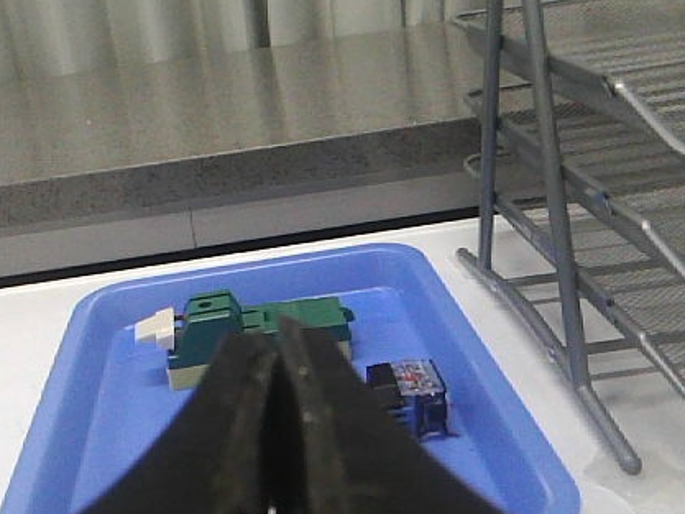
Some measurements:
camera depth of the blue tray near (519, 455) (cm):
40.0
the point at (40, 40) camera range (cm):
122.3
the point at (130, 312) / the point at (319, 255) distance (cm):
15.2
